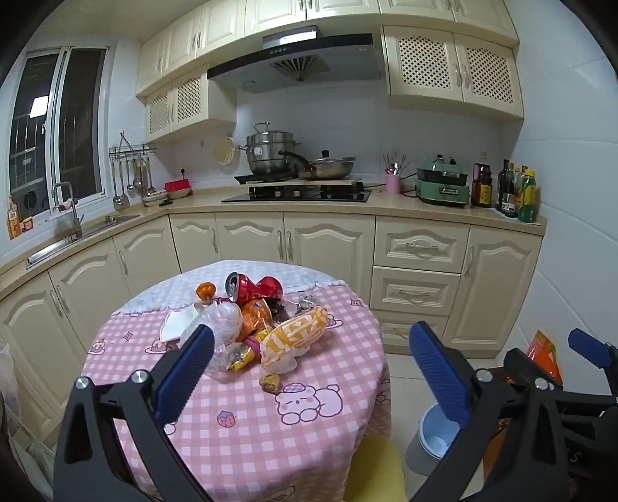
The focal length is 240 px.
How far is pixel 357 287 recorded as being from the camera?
107.0cm

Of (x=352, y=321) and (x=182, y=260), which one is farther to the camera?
(x=182, y=260)

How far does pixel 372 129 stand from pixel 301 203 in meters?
0.723

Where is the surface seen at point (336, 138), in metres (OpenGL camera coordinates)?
(0.157, 0.750, -1.344)

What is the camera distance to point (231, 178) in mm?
1686

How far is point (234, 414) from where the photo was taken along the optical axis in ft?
0.754

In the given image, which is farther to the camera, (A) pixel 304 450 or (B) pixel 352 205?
(B) pixel 352 205

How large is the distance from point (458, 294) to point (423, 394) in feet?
1.644

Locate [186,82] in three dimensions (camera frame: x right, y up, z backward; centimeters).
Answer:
(-87.7, 123.8, -115.5)

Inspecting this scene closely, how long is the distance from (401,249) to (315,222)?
0.383 meters

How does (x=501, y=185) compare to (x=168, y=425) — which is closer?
(x=168, y=425)

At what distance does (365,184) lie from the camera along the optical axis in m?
1.364

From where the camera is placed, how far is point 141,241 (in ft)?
3.645

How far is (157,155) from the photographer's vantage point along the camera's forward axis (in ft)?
5.272

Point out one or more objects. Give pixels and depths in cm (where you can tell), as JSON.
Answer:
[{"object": "clear plastic bag", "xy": [224, 324]}, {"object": "white paper", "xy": [180, 323], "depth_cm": 36.7}, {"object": "stove", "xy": [297, 193], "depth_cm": 109.7}, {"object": "sink", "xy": [77, 236]}, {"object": "crushed red can", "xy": [253, 288], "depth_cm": 39.2}, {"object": "pink checked cloth", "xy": [240, 425], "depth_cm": 21.6}]

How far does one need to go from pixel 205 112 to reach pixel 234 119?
0.932 feet

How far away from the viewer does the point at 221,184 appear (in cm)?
172.9

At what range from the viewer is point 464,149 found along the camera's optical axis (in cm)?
111.2
